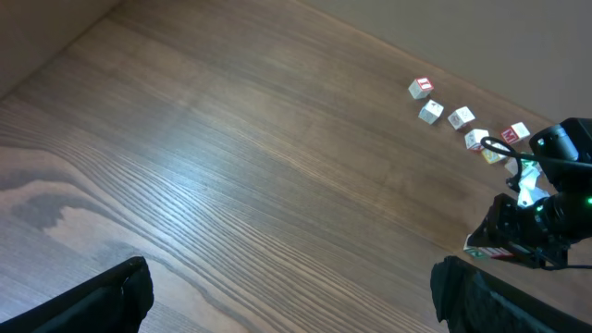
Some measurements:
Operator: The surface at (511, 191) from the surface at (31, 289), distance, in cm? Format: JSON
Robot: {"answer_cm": 78.6}
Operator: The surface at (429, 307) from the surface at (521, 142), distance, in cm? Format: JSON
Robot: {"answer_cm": 40.3}
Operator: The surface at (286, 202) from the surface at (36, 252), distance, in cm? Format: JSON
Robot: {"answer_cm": 36.0}
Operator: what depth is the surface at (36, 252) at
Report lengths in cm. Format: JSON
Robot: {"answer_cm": 41.5}
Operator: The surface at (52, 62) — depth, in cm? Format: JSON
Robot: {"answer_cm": 54.1}
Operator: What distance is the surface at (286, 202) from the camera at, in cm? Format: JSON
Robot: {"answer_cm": 49.2}
